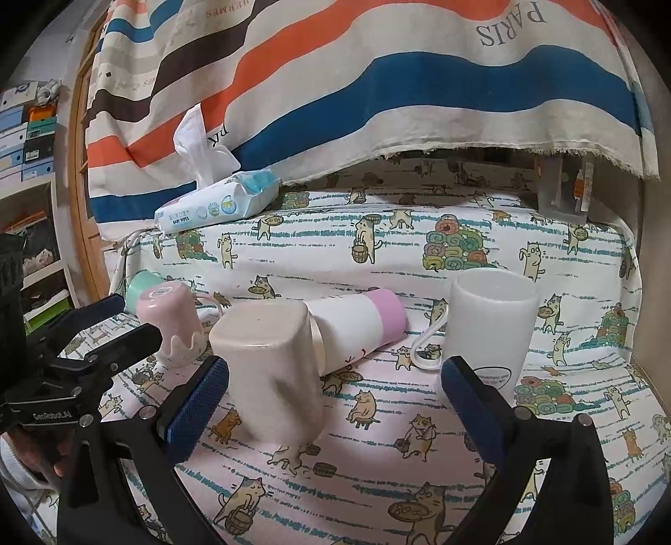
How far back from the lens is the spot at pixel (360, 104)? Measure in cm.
25 centimetres
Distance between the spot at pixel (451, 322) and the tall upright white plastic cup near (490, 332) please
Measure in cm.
4 centimetres
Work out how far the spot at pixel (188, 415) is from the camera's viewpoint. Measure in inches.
3 inches
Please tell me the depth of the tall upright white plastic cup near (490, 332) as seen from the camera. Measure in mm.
153 millimetres
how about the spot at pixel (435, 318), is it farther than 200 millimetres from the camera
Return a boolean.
true
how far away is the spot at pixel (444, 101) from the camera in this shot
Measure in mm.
194 millimetres
